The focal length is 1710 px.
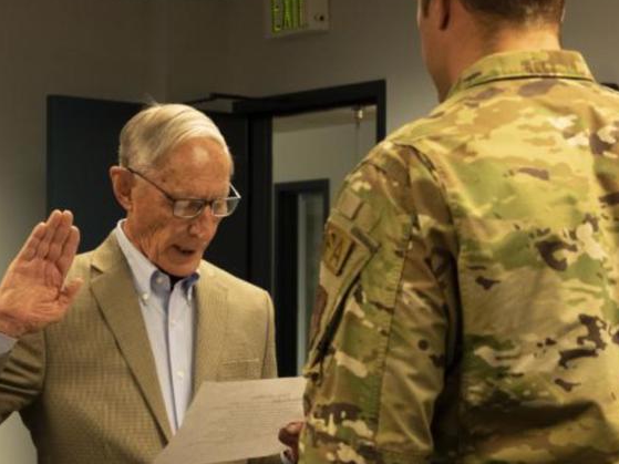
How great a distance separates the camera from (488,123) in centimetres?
169

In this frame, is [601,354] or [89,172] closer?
[601,354]

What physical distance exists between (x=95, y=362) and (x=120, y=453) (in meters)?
0.15

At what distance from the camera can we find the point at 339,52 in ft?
21.2

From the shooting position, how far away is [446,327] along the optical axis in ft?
5.41

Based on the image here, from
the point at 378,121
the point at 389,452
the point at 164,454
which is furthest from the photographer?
the point at 378,121

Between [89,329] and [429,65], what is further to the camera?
[89,329]

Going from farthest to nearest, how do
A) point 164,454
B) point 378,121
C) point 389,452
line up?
1. point 378,121
2. point 164,454
3. point 389,452

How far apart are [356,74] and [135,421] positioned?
3.80 metres

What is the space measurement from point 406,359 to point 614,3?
3.84 m

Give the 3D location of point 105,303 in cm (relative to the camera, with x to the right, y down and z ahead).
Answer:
(-32, 11, 275)

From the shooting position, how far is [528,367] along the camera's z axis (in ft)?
5.38

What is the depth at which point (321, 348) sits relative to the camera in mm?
1694

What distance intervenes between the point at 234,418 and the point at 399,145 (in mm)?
1015

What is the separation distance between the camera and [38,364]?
105 inches

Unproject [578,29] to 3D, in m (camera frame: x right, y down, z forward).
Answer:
(0.85, -0.64, 5.39)

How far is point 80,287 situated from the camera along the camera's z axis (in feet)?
8.33

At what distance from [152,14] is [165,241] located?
4.62m

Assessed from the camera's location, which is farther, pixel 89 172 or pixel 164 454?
pixel 89 172

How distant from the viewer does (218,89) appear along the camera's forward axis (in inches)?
283

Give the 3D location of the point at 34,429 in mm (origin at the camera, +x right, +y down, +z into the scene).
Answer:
(-433, 312, 2739)

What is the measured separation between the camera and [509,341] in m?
1.65

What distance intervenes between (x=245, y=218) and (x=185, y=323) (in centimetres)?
418
